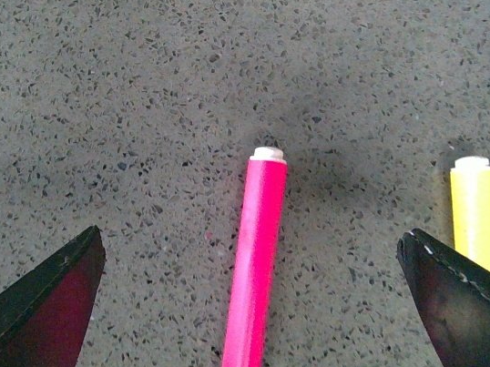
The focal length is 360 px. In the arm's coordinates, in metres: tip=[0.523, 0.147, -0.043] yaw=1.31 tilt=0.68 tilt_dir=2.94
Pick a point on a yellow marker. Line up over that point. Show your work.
Yellow marker: pixel (473, 178)
Going straight down, the gripper lands at: (239, 231)
Offset right in the picture ≈ 0.091 m
Offset up in the picture ≈ 0.021 m
Picture right, in the arm's axes = (cos(yaw), sin(yaw)) = (cos(1.31), sin(1.31)) = (0.258, 0.966)
Picture up, in the arm's axes = (-sin(yaw), cos(yaw)) = (-0.966, 0.258)
Move = offset right * picture right + offset up * picture up = 0.091 * (0.258, 0.966) + 0.021 * (-0.966, 0.258) = (0.003, 0.093) m
Target = tip + move = (0.523, 0.147) + (0.003, 0.093) = (0.526, 0.240) m
Length of the move = sqrt(0.003^2 + 0.093^2) = 0.093 m
Lined up to begin with (within 0.02 m)? 0.093 >= 0.02, so no
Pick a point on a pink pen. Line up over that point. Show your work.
Pink pen: pixel (266, 167)
Going straight down, the gripper lands at: (239, 231)
Offset right in the picture ≈ 0.010 m
Offset up in the picture ≈ 0.024 m
Picture right, in the arm's axes = (cos(yaw), sin(yaw)) = (cos(1.31), sin(1.31)) = (0.258, 0.966)
Picture up, in the arm's axes = (-sin(yaw), cos(yaw)) = (-0.966, 0.258)
Move = offset right * picture right + offset up * picture up = 0.010 * (0.258, 0.966) + 0.024 * (-0.966, 0.258) = (-0.021, 0.016) m
Target = tip + move = (0.523, 0.147) + (-0.021, 0.016) = (0.502, 0.163) m
Length of the move = sqrt((-0.021)^2 + 0.016^2) = 0.026 m
Lined up to begin with (within 0.02 m)? 0.026 >= 0.02, so no
